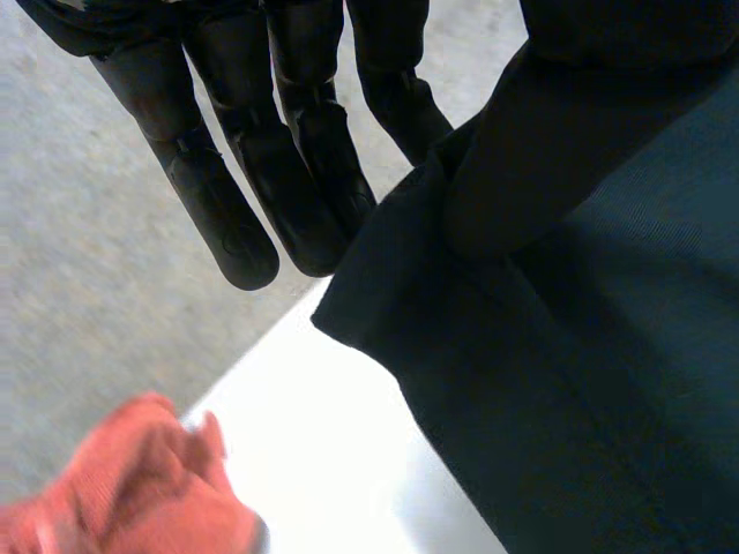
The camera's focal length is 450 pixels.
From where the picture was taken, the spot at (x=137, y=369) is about 57.2 cm away.
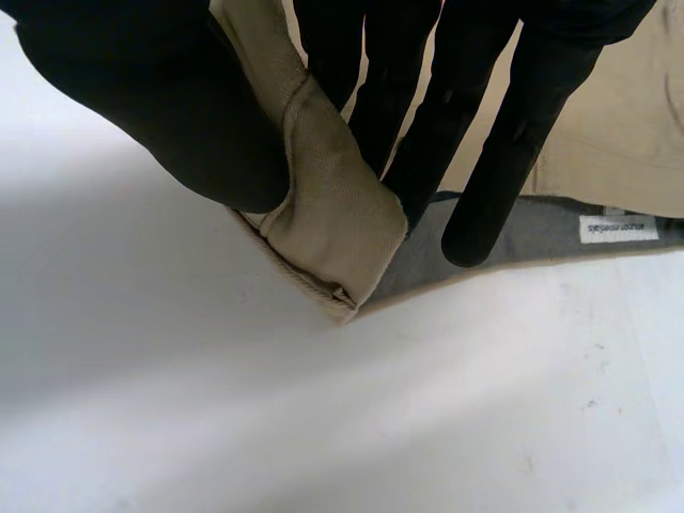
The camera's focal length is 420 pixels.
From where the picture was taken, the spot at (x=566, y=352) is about 24.6 cm away.
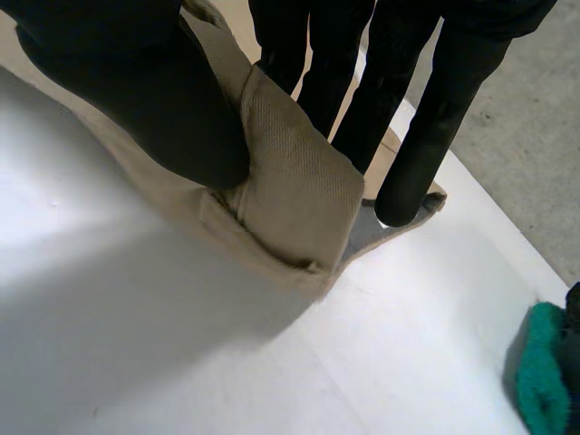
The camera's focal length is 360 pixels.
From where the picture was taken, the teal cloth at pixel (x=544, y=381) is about 26.4 cm away.
